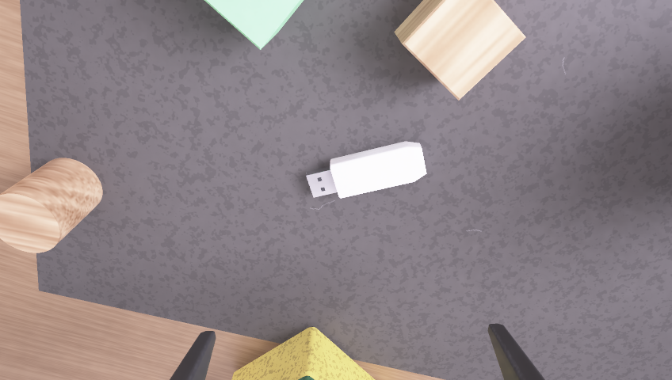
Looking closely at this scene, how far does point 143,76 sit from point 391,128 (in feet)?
0.357

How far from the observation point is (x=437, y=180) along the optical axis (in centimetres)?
20.0

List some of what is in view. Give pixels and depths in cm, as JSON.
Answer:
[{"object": "cube", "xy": [459, 39], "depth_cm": 14.3}, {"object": "cylinder", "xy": [47, 204], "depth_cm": 17.3}, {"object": "plug", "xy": [369, 170], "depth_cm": 19.0}]

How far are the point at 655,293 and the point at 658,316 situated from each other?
0.059ft

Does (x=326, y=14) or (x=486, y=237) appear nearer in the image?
(x=326, y=14)

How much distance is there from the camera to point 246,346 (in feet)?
0.841

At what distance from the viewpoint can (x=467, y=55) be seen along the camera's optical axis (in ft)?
0.477

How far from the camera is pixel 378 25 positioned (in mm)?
169

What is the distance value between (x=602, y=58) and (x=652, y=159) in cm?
5.6

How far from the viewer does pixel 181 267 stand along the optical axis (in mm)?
229

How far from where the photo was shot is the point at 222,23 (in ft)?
0.558

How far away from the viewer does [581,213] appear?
0.678 ft

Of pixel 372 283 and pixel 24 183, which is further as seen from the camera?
pixel 372 283

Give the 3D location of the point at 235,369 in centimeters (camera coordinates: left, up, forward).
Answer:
(6.2, -11.2, 26.6)

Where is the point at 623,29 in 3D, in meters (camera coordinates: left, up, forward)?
(-0.112, 0.063, 0.167)

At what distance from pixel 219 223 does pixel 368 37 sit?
114 mm

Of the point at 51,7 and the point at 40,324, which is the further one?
the point at 40,324

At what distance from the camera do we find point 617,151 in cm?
19.1
